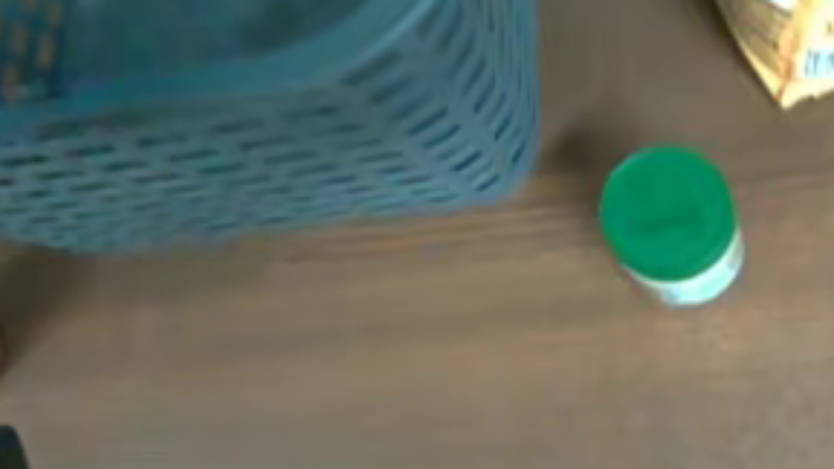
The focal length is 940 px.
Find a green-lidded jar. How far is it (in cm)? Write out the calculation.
Position in the image: (667, 204)
Opposite edges: (612, 247), (733, 206)
Apparent span = √((733 − 612)² + (247 − 206)²) = 128 px
Actual span ≈ 6.2 cm
Distance = focal length × actual span / apparent span = 940 × 6.2 / 128 = 45.5 cm
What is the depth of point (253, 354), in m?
0.593
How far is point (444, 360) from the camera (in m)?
0.557
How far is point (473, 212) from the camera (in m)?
0.587
